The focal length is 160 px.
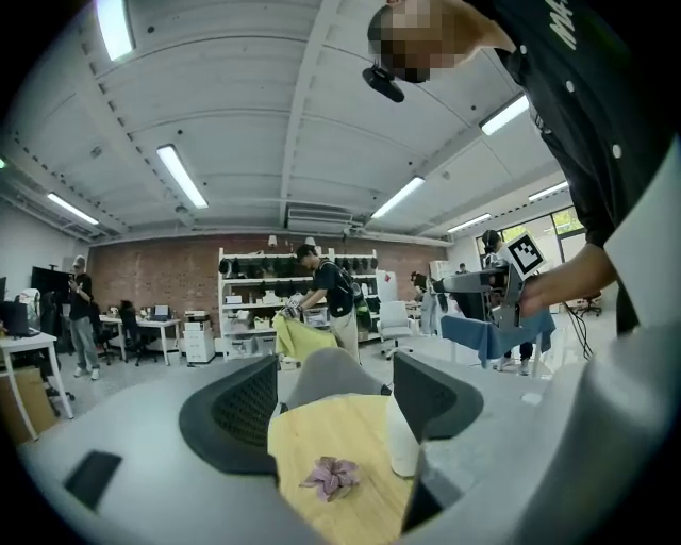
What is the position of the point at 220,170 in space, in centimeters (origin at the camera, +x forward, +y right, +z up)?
(180.8, -175.2, 147.9)

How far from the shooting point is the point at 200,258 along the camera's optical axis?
8.846ft

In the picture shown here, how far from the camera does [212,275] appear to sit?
277.3 centimetres

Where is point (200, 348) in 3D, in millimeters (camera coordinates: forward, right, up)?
(2149, -2459, -1338)

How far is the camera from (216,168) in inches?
68.61

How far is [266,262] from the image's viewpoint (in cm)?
266.5

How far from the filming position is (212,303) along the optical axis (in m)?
2.723

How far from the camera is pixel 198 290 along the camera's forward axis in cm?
263.7

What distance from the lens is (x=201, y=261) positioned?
2702 millimetres

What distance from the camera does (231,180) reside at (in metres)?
2.046

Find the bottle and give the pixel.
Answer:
(401, 442)
